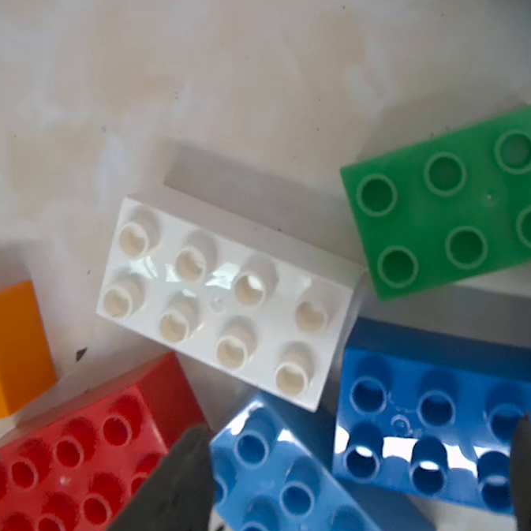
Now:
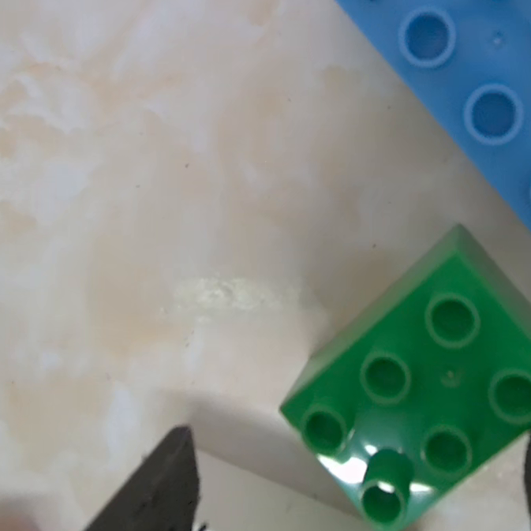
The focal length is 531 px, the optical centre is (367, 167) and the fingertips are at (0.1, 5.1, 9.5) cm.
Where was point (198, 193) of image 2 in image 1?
out of view
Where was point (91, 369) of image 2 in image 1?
[88, 122]
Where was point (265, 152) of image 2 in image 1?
out of view
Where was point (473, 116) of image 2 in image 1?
out of view
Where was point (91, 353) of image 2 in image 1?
[90, 108]
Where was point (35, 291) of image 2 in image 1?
[42, 52]
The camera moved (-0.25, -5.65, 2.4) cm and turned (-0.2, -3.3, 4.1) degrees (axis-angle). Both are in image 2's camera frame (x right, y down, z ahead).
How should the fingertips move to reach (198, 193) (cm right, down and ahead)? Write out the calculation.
In image 1: out of view, so can't triangulate
Estimated depth ≈ 12.6 cm
Right of the camera = (x - centre x) × depth / focal length = (198 - 367) × 12.6 / 531 = -4.0 cm
Down from the camera = (y - centre y) × depth / focal length = (193 - 167) × 12.6 / 531 = 0.6 cm
Offset = (right, down, depth) - fingertips = (-4.0, 0.6, 12.6) - (0.1, 5.1, 9.5) = (-4.1, -4.5, 3.1) cm
Between the fingers? no
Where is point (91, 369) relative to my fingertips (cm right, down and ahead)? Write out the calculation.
In image 1: (88, 122)
Lens distortion: small
Without the rotation = (88, 122) rotated by (0.2, 3.3, -4.1) degrees = (123, 140)
Disparity in y = 140 - 369 = -229 px
Pixels from centre = 140 - 167 = -27 px
Depth = (focal length × move down - pixels from centre × move ahead) / disparity = (531 × (-5.65) - (-27) × 2.4) / (-229) = (-3000.15 - (-64.8)) / (-229) = -2935.35 / (-229) = 12.8 cm
Right of the camera ≈ -6.7 cm
Down from the camera ≈ 4.6 cm
Offset = (right, down, depth) - fingertips = (-6.7, 4.6, 12.8) - (0.1, 5.1, 9.5) = (-6.8, -0.5, 3.3) cm
Between the fingers? no
